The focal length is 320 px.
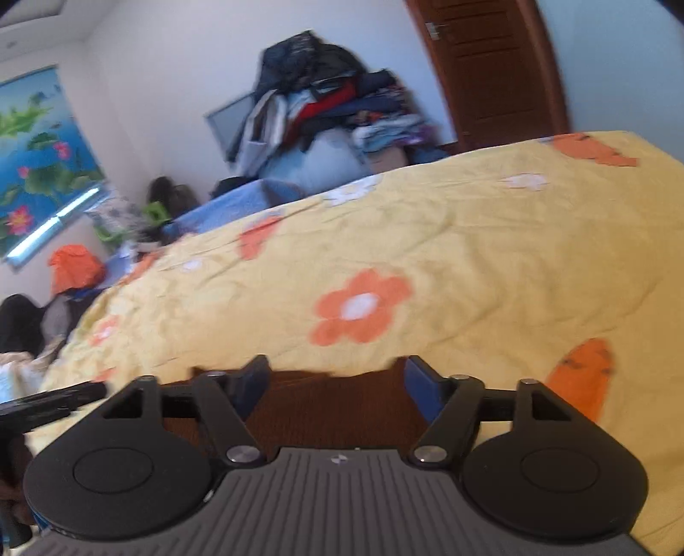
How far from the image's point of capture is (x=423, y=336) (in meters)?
0.238

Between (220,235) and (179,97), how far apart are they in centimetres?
229.4

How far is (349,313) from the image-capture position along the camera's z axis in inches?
11.58

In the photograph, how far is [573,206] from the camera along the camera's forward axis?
269 mm

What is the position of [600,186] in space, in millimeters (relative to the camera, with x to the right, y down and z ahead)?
(313, -121, 271)

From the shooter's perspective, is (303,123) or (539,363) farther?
(303,123)

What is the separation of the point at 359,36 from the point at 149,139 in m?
2.026

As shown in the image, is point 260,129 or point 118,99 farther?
point 118,99

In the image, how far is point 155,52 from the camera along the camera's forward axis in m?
1.801

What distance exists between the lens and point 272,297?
0.374 metres

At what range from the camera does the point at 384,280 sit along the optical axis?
1.022ft

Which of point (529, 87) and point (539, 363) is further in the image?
point (529, 87)

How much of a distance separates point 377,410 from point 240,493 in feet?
0.533

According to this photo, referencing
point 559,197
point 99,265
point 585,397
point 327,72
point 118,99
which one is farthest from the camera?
point 118,99

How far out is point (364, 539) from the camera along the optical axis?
1.46 inches

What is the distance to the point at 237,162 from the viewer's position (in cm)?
202.7

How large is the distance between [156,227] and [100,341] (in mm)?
703

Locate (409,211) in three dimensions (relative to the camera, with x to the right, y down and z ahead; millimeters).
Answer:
(93, -100, 403)

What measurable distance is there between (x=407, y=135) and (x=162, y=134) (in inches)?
83.57

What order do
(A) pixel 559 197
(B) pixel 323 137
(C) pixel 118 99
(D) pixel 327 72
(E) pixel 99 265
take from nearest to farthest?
(A) pixel 559 197 → (E) pixel 99 265 → (D) pixel 327 72 → (B) pixel 323 137 → (C) pixel 118 99

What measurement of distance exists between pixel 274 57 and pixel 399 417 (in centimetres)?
218.7

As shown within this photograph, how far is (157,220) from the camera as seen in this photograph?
7.646 ft

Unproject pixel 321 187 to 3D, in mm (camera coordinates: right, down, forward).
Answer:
(-101, -576, 1777)
